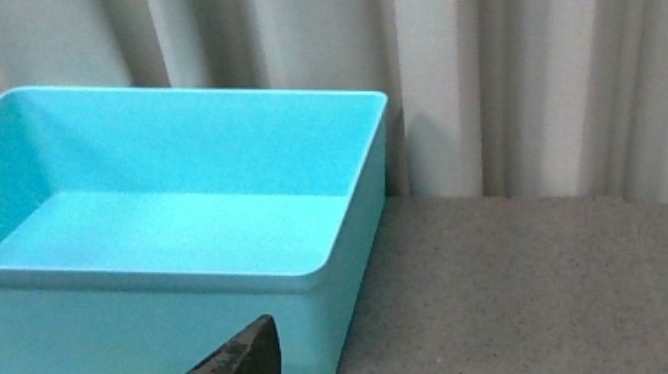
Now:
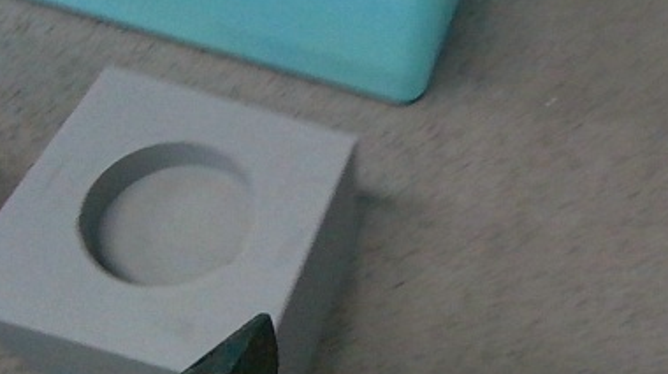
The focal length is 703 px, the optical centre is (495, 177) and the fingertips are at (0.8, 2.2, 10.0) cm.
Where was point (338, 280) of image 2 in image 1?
out of view
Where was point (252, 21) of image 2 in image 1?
[191, 353]
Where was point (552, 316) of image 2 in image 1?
out of view
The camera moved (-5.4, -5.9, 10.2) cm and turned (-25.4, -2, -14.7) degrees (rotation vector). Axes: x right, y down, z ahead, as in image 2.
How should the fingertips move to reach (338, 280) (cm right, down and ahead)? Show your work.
Match in image 1: out of view, so can't triangulate
Depth by eye ≈ 28.1 cm
Right of the camera = (x − centre x) × depth ÷ focal length = (338 − 495) × 28.1 ÷ 703 = -6.3 cm
Down from the camera = (y − centre y) × depth ÷ focal length = (280 − 177) × 28.1 ÷ 703 = 4.1 cm
Offset = (right, down, depth) − fingertips = (-6.3, 4.1, 28.1) − (0.8, 2.2, 10.0) = (-7.1, 1.9, 18.1) cm
Between the fingers? no
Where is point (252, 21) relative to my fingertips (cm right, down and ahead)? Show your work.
Match in image 1: (191, 353)
Lens distortion: small
Corrected for the turn = (191, 353) rotated by (25.4, 2, 14.7) degrees = (222, -41)
Shift in y = -41 − 21 = -62 px
Pixels from centre = -41 − 177 = -218 px
Depth = (focal length × move down − pixels from centre × move ahead) ÷ shift = (703 × (-5.9) − (-218) × 10.2) ÷ (-62) = (-4147.7 − (-2223.6)) ÷ (-62) = -1924.1 ÷ (-62) = 31.0 cm
Right of the camera = (x − centre x) × depth ÷ focal length = (252 − 495) × 31.0 ÷ 703 = -10.7 cm
Down from the camera = (y − centre y) × depth ÷ focal length = (21 − 177) × 31.0 ÷ 703 = -6.9 cm
Offset = (right, down, depth) − fingertips = (-10.7, -6.9, 31.0) − (0.8, 2.2, 10.0) = (-11.5, -9.1, 21.0) cm
Between the fingers? no
